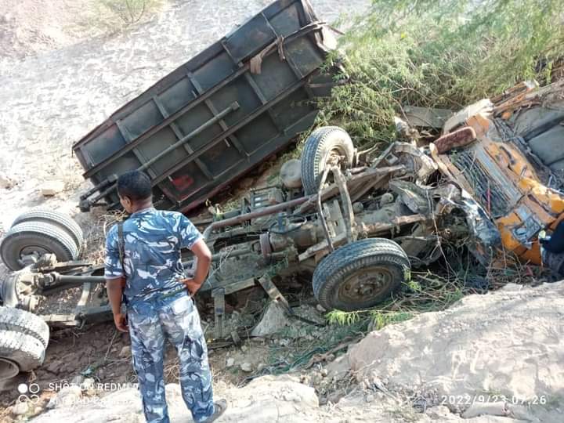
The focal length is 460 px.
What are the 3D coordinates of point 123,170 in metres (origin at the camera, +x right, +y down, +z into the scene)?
(-2.23, -0.58, 6.52)

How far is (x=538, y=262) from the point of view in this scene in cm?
423

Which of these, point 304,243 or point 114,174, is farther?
point 114,174

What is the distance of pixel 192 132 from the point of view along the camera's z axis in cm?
646

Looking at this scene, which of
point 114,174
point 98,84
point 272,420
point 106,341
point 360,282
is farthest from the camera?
point 98,84

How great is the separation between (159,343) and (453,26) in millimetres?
5256

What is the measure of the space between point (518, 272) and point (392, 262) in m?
1.15

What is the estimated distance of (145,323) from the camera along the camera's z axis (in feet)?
9.39

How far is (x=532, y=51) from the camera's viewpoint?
5.01m

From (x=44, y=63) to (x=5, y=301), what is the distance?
8.66 m

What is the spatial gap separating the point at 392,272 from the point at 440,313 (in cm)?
79

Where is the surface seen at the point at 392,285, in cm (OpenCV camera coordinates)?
(108, 73, 455)

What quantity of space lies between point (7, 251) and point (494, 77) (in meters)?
6.98

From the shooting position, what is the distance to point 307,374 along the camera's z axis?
3799mm

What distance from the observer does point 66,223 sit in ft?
20.4

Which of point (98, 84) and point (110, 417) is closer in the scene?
point (110, 417)

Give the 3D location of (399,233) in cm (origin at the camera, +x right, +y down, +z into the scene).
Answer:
(129, 24, 506)

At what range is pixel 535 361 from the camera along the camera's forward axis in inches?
116

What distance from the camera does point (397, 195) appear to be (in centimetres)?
514

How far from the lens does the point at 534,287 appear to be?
3.86 metres

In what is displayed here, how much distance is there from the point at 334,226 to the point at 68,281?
3074 millimetres

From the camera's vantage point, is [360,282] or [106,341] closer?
[360,282]

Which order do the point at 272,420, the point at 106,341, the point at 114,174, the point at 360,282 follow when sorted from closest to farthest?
1. the point at 272,420
2. the point at 360,282
3. the point at 106,341
4. the point at 114,174
